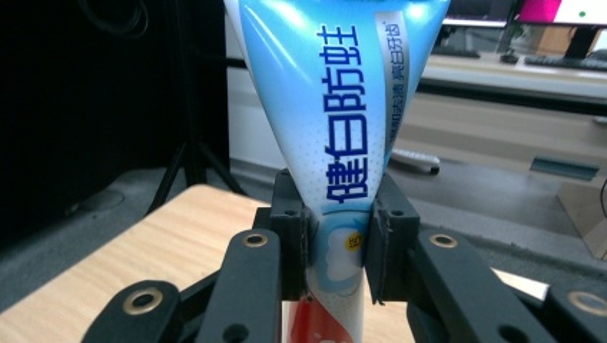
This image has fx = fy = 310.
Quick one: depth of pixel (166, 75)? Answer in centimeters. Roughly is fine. 147 centimeters
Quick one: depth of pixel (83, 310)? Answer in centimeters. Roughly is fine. 35 centimeters
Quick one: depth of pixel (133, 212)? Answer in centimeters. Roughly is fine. 143 centimeters
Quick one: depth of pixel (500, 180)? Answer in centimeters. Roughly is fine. 192 centimeters
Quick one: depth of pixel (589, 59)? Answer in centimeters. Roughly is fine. 132 centimeters
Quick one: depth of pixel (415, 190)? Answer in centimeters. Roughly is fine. 177 centimeters
